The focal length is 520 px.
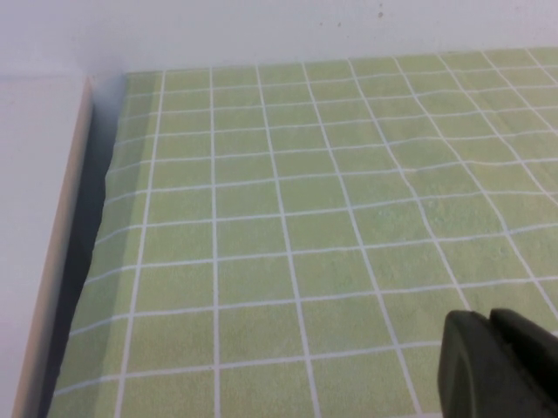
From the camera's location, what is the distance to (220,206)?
1.323 ft

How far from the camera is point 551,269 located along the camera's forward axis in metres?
0.344

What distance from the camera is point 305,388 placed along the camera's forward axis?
28.1cm

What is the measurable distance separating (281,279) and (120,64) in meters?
0.363

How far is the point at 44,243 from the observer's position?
37.6 cm

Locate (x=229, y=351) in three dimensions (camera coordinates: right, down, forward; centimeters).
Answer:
(-2.6, 7.7, 30.1)

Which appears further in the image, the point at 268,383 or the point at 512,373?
the point at 268,383

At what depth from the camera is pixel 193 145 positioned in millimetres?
472

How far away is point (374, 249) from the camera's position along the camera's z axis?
0.362 m

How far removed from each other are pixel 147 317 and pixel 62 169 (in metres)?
0.191

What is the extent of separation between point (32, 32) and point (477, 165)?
458 mm

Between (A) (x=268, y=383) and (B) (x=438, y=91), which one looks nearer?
(A) (x=268, y=383)

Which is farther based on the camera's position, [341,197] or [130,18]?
[130,18]

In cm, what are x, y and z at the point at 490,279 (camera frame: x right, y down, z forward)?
(13.7, 4.0, 33.9)

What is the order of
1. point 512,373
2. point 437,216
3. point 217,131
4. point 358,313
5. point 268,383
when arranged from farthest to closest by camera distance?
point 217,131 > point 437,216 > point 358,313 > point 268,383 > point 512,373

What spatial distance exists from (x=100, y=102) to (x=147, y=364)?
0.400 m

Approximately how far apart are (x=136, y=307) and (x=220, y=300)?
5.2cm

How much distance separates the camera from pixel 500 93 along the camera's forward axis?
0.534 metres

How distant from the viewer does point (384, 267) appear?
0.348m

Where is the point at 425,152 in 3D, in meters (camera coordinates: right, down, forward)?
(0.128, -0.054, 0.454)

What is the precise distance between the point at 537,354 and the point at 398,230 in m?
0.290

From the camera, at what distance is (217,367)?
292 mm

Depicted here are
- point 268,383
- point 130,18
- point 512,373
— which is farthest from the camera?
point 130,18
